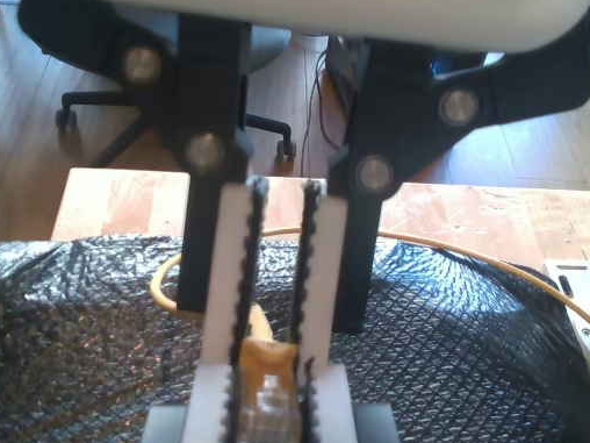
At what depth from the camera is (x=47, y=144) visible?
1.788 metres

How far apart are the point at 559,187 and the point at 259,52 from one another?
3.372ft

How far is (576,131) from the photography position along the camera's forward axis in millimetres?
2171

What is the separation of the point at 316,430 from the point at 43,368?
0.395 meters

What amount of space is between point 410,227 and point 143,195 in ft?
0.890

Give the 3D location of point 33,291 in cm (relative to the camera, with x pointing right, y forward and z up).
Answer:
(-18.7, 50.5, -5.0)

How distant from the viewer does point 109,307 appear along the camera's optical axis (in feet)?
1.640

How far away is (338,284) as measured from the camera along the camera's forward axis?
5.27 inches

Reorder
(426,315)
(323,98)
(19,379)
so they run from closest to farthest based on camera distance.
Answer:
(19,379) → (426,315) → (323,98)

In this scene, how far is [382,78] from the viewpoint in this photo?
0.392ft

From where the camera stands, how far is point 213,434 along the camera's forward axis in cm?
11.2

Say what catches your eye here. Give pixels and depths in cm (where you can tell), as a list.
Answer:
- cable [473,255]
- office chair [268,47]: 139.4 cm
- plug [266,411]: 12.2 cm

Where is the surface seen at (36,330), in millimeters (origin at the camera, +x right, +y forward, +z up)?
(-176, 483, -74)

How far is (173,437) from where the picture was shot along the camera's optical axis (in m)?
0.112

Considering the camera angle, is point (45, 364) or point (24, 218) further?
point (24, 218)

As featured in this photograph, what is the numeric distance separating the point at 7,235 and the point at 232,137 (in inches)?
62.41

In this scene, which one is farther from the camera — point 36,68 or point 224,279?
point 36,68

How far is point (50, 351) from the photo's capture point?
1.558 ft
